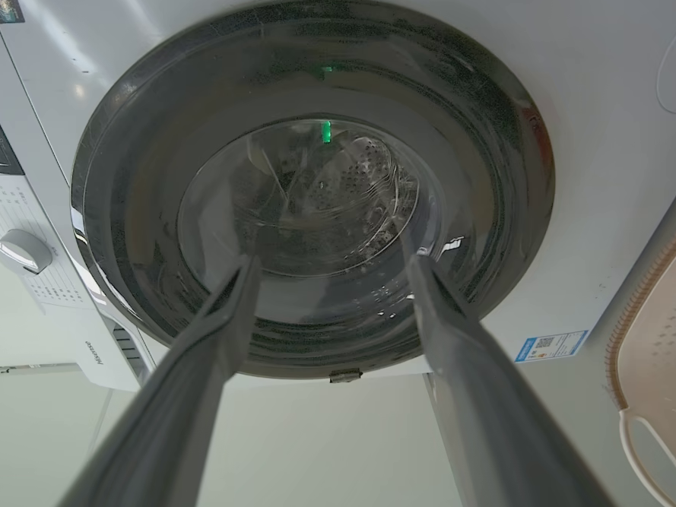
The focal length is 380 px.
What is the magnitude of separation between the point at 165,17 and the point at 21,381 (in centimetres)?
164.3

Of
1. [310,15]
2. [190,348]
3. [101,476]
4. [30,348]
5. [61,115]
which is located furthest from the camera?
[30,348]

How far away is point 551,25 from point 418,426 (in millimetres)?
1262

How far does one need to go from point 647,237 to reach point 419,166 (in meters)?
0.38

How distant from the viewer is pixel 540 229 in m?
0.42

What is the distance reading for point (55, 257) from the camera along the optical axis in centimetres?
43.0

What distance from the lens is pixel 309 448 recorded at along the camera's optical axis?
1.24 metres

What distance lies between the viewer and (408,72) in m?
0.30

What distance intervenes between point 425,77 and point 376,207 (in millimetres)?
194

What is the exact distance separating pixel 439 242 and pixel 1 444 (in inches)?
61.63

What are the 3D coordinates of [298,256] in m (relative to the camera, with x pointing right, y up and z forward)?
(-0.054, -0.003, 0.507)

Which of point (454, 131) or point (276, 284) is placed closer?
point (454, 131)

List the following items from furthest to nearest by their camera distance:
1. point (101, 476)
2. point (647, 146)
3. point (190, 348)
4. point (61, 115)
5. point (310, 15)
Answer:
point (647, 146)
point (61, 115)
point (310, 15)
point (190, 348)
point (101, 476)

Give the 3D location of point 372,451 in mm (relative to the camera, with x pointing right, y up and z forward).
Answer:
(109, -644, 1235)

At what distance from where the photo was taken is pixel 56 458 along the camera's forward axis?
115.4 centimetres

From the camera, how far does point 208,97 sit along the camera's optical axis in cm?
29.3

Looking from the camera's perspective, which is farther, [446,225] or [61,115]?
[446,225]

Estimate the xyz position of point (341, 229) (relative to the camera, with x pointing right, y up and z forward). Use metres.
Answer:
(0.004, 0.033, 0.492)

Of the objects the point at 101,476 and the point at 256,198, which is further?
the point at 256,198

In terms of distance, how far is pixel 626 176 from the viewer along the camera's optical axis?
0.45 meters

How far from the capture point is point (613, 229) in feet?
1.66

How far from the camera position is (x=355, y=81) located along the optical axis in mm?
302

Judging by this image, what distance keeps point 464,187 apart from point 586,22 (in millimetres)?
177
